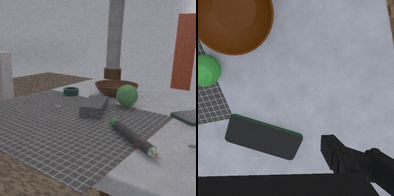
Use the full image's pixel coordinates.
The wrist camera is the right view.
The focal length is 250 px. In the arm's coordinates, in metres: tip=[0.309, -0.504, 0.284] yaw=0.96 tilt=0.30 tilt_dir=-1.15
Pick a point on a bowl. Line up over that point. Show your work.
Bowl: pixel (229, 9)
Where the gripper would land: (276, 18)
Error right in the picture ≈ -0.077 m
Error up in the picture ≈ 0.013 m
Picture right, in the arm's axes = (cos(yaw), sin(yaw)) = (cos(0.96), sin(0.96)) = (0.574, 0.819)
Picture up, in the arm's axes = (-sin(yaw), cos(yaw)) = (-0.819, 0.574)
Move = error right × picture right + error up × picture up = -0.077 × (0.574, 0.819) + 0.013 × (-0.819, 0.574) = (-0.055, -0.056) m
Goal = tip + move = (0.309, -0.504) + (-0.055, -0.056) = (0.254, -0.560) m
Distance to move = √((-0.055)² + (-0.056)²) = 0.078 m
Lined up already (within 0.02 m)? 0.078 ≥ 0.02, so no
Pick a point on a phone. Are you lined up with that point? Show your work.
Phone: pixel (263, 136)
Where the gripper would land: (276, 18)
Error right in the picture ≈ -0.020 m
Error up in the picture ≈ -0.245 m
Picture right, in the arm's axes = (cos(yaw), sin(yaw)) = (cos(0.96), sin(0.96)) = (0.574, 0.819)
Picture up, in the arm's axes = (-sin(yaw), cos(yaw)) = (-0.819, 0.574)
Move = error right × picture right + error up × picture up = -0.020 × (0.574, 0.819) + (-0.245) × (-0.819, 0.574) = (0.189, -0.157) m
Goal = tip + move = (0.309, -0.504) + (0.189, -0.157) = (0.498, -0.661) m
Distance to move = √(0.189² + (-0.157)²) = 0.246 m
Lined up (within 0.02 m)? 0.246 ≥ 0.02, so no
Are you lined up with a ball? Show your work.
Ball: pixel (204, 70)
Where the gripper would land: (276, 18)
Error right in the picture ≈ -0.113 m
Error up in the picture ≈ -0.076 m
Picture right, in the arm's axes = (cos(yaw), sin(yaw)) = (cos(0.96), sin(0.96)) = (0.574, 0.819)
Picture up, in the arm's axes = (-sin(yaw), cos(yaw)) = (-0.819, 0.574)
Move = error right × picture right + error up × picture up = -0.113 × (0.574, 0.819) + (-0.076) × (-0.819, 0.574) = (-0.003, -0.136) m
Goal = tip + move = (0.309, -0.504) + (-0.003, -0.136) = (0.306, -0.640) m
Distance to move = √((-0.003)² + (-0.136)²) = 0.136 m
Lined up (within 0.02 m)? 0.136 ≥ 0.02, so no
